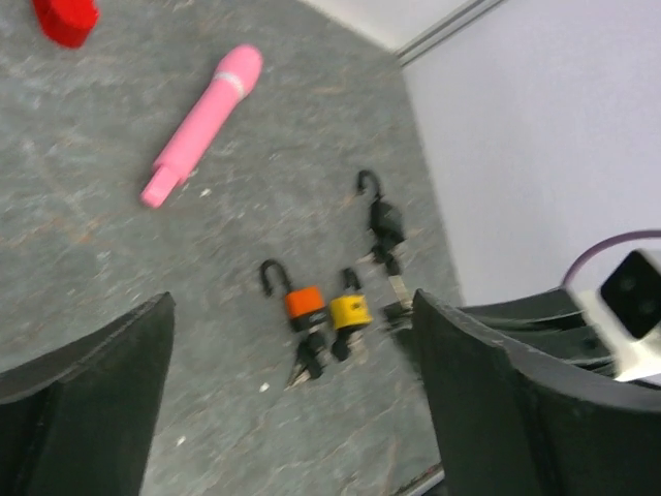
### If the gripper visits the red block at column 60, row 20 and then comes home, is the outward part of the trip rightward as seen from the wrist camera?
no

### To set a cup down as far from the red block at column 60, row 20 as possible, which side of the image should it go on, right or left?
right

